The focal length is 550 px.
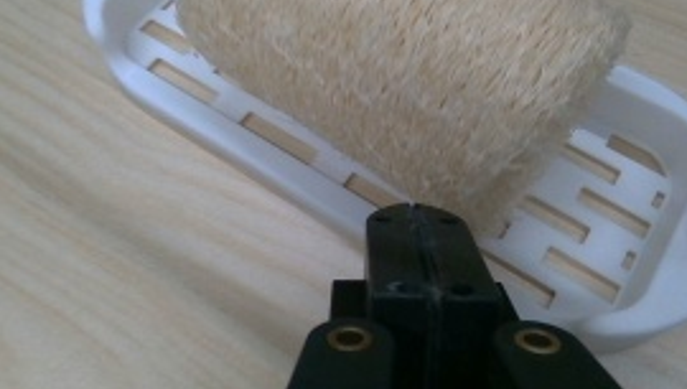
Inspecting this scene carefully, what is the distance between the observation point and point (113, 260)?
5.02 inches

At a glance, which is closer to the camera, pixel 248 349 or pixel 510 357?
pixel 510 357

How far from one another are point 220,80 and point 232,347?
0.228 feet

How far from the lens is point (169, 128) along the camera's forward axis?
5.62 inches

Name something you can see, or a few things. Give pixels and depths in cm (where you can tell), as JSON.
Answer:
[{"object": "white slotted tray", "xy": [652, 247], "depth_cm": 11.7}, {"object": "loofah roll", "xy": [395, 57]}]

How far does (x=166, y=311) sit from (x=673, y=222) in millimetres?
111

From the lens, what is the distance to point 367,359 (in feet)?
0.216

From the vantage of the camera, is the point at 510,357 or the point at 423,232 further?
the point at 423,232

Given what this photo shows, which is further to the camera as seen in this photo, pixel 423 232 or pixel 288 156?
pixel 288 156

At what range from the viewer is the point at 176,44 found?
15.2 centimetres

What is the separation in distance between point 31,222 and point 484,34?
0.364ft

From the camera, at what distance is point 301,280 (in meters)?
0.124

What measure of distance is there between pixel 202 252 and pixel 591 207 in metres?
0.091

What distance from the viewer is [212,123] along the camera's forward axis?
137 millimetres

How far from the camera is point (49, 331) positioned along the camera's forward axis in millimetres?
121

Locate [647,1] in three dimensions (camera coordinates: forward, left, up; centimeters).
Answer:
(15.6, -8.7, 5.5)

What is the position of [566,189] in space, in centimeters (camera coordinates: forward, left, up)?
(13.0, -5.3, 0.1)

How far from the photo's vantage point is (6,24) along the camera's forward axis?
0.160 m
